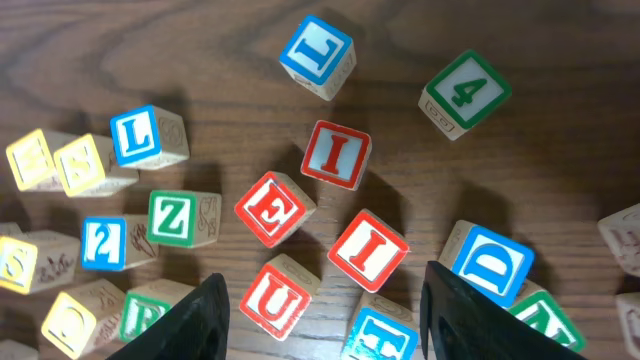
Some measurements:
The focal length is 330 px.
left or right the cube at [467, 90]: Right
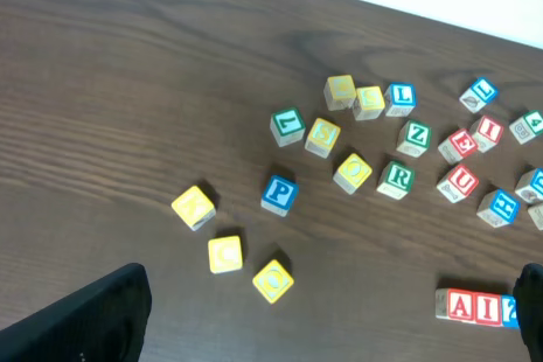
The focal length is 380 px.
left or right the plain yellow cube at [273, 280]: Left
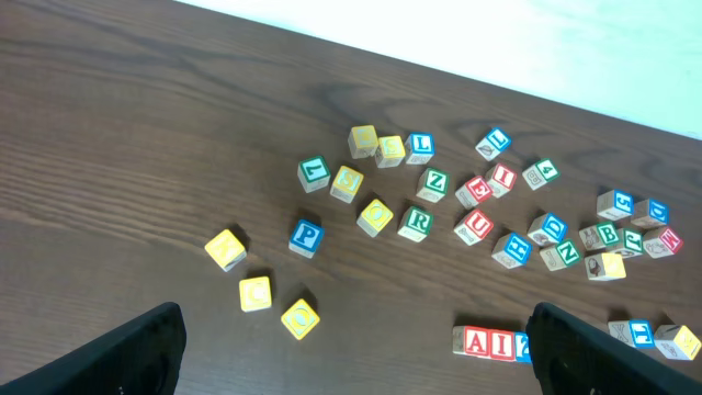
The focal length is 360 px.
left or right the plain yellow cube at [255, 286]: Left
